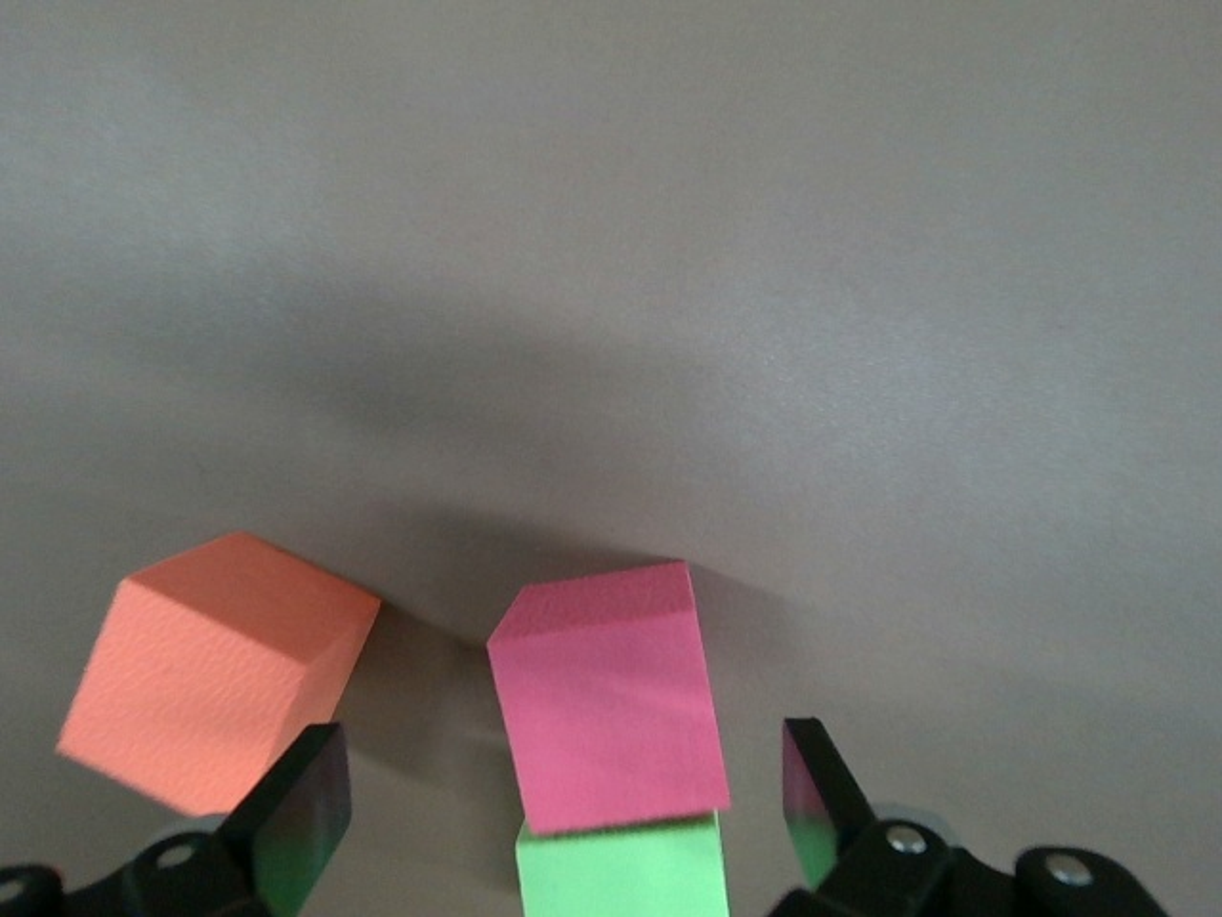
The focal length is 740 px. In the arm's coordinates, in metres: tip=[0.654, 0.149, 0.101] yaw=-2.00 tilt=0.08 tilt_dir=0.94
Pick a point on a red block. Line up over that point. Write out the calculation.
Red block: at (608, 694)
Spot straight below the gripper: (586, 663)
Error right in the image ≈ 0.006 m
Error up in the image ≈ -0.008 m
Image right, in the arm's axes = (cos(yaw), sin(yaw)) = (cos(-2.00), sin(-2.00)) = (-0.416, -0.909)
Image up, in the arm's axes = (-sin(yaw), cos(yaw)) = (0.909, -0.416)
Move = error right × image right + error up × image up = 0.006 × (-0.416, -0.909) + (-0.008) × (0.909, -0.416) = (-0.010, -0.002) m
Goal = tip + move = (0.654, 0.149) + (-0.010, -0.002) = (0.644, 0.147) m
Distance to move = √((-0.010)² + (-0.002)²) = 0.010 m
Lined up before the move (within 0.02 m)? 0.010 < 0.02, so yes
